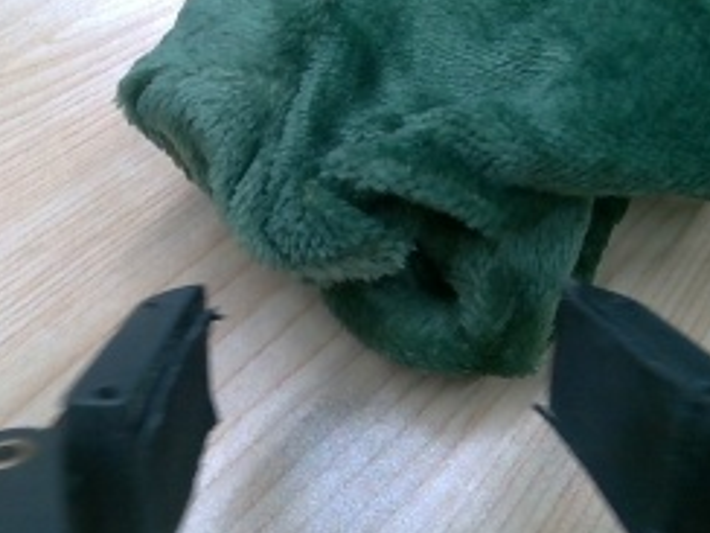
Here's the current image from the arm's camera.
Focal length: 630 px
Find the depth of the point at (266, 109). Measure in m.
0.114 m
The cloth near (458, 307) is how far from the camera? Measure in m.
0.121 m
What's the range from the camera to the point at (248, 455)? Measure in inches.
5.2 in
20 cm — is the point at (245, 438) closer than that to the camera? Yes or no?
yes
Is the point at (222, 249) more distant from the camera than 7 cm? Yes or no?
yes
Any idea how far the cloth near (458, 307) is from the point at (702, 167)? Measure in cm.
4.7 cm
